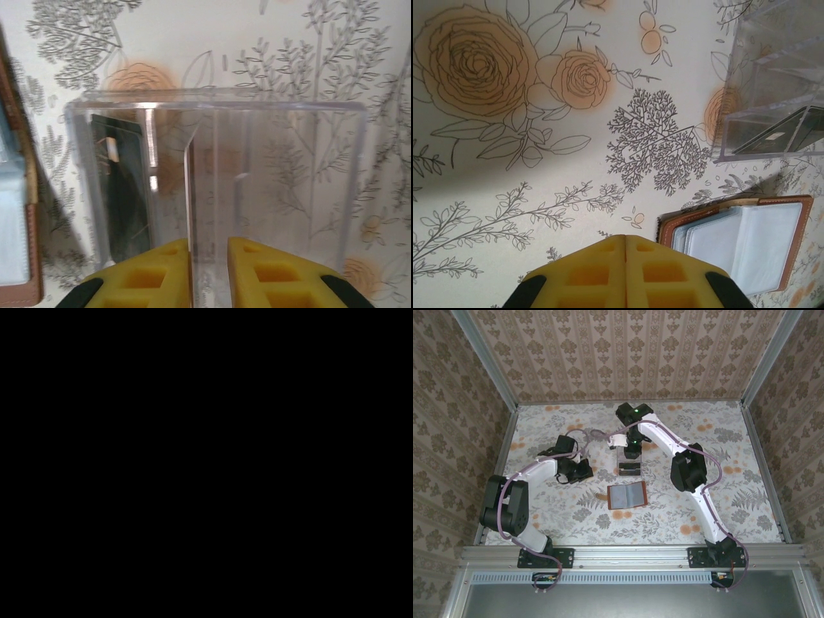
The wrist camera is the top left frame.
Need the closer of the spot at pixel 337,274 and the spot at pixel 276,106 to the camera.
The spot at pixel 337,274.
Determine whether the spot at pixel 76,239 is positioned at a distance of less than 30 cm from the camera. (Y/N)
Y.
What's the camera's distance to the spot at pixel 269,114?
13.4 cm.
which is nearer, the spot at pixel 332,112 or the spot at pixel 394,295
The spot at pixel 332,112.
